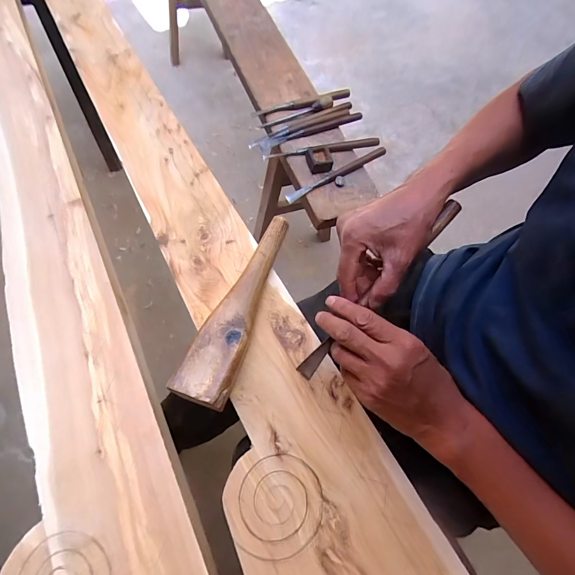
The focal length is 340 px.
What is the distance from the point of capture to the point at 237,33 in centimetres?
87.8

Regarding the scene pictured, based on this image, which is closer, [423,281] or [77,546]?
[77,546]

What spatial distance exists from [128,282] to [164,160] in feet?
2.305

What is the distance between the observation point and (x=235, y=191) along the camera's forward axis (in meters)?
1.296

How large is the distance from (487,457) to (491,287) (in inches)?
6.33

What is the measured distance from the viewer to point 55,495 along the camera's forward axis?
1.166 feet

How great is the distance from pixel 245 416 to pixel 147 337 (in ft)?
2.338

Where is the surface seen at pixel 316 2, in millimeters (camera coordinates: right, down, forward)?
(186, -1808, 2186)

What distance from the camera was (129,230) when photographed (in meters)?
1.292

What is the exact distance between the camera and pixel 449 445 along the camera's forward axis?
31.6 centimetres

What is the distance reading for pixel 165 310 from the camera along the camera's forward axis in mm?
1083

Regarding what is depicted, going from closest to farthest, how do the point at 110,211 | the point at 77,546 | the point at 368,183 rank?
the point at 77,546 → the point at 368,183 → the point at 110,211

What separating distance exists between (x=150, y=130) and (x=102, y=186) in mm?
850

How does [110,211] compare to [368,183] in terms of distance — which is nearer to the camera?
[368,183]

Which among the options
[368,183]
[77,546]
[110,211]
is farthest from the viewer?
[110,211]

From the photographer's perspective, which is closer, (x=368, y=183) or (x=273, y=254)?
(x=273, y=254)

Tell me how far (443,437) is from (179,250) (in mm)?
398

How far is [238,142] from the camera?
4.509 ft

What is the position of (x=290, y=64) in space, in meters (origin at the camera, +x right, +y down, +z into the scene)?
(0.008, -0.588, 0.905)

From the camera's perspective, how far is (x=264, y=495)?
0.372 m

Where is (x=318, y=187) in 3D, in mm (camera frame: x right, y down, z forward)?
(63, -204, 704)

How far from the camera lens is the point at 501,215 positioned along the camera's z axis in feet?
4.566

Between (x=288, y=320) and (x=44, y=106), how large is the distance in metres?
0.563
